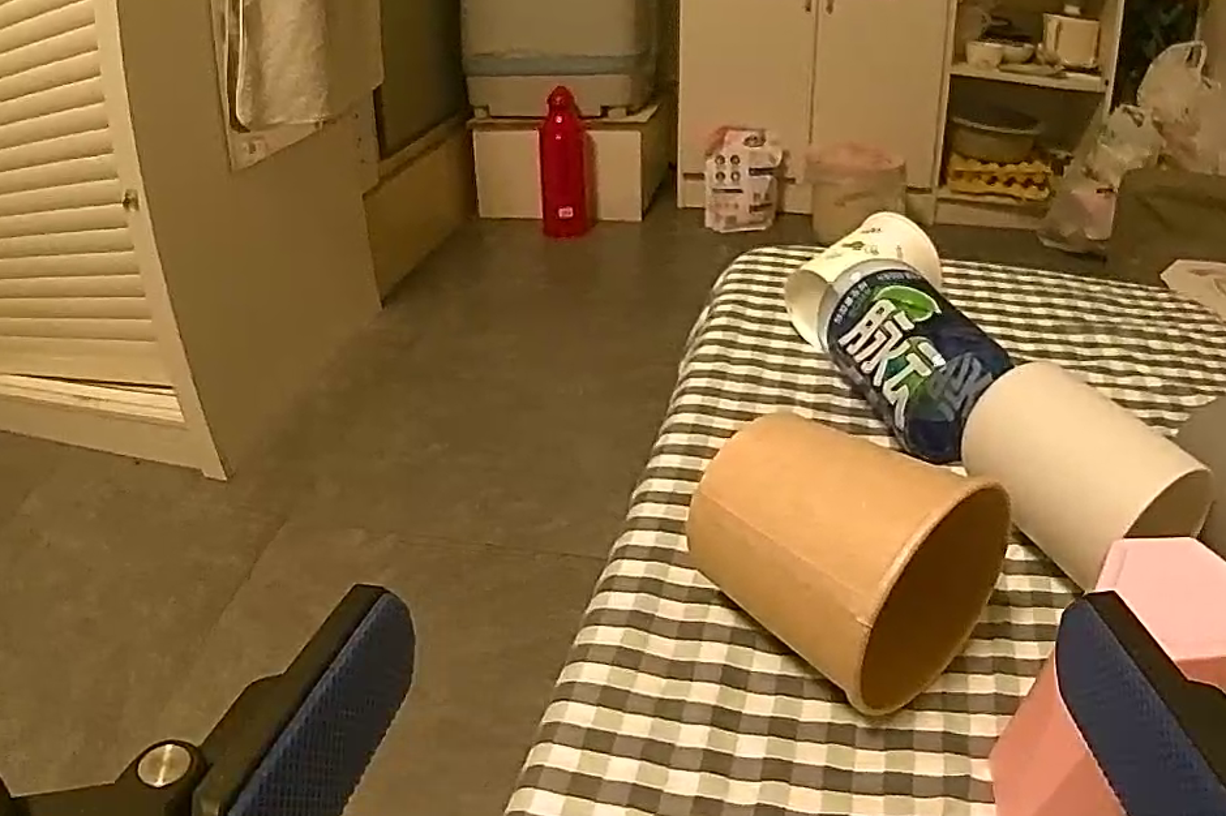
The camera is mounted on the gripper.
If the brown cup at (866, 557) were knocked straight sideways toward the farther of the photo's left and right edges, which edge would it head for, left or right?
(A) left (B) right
A
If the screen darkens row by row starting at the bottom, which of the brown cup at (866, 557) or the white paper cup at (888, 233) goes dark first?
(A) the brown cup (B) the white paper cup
A
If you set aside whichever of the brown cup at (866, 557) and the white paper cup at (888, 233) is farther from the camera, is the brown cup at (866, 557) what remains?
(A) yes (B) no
A
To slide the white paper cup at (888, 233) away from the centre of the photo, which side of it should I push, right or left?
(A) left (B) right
A
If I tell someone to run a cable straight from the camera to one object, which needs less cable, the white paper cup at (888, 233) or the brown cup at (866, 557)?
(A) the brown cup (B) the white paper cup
A
